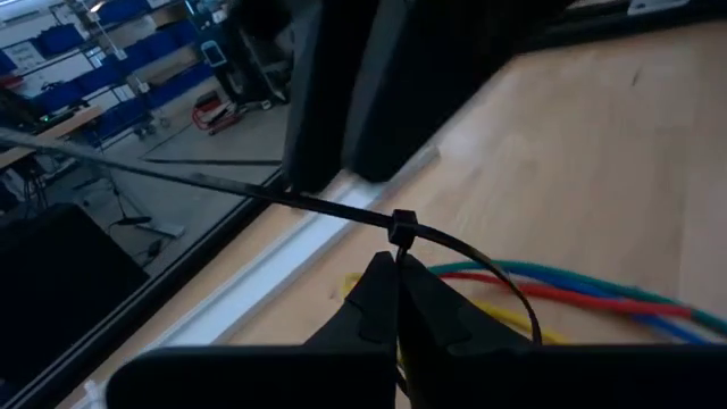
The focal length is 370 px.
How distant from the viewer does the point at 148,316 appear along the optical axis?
31.8 cm

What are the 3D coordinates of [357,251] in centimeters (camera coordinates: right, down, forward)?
(-0.7, 3.4, 28.8)

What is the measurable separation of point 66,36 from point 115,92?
0.704 m

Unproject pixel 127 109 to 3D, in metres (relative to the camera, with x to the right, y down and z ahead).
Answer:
(-2.975, -1.224, 4.551)

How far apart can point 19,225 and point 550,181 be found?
199.2cm

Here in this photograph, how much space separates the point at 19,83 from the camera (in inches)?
155.01

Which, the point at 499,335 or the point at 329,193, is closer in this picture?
the point at 499,335

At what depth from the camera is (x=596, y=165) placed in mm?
264

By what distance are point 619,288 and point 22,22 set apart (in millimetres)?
5661

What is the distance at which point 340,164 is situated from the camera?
100 mm

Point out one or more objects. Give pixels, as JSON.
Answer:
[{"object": "black ziptie", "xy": [227, 184]}]

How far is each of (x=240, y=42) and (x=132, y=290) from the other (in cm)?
259.8

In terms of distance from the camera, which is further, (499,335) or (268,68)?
(268,68)

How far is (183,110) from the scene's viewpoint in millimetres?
4610

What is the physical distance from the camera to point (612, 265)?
19.7cm

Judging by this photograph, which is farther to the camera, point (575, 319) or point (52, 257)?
point (52, 257)

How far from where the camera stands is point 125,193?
2.357 m

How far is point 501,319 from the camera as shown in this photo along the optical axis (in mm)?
197
